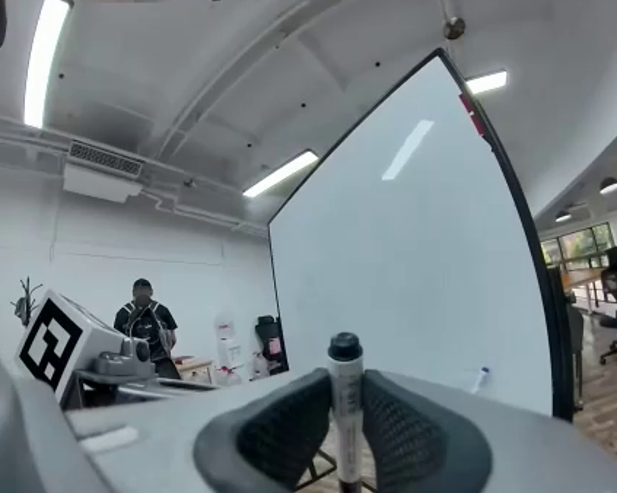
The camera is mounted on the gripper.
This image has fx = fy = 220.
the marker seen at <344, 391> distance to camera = 9 cm
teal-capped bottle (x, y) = Not found
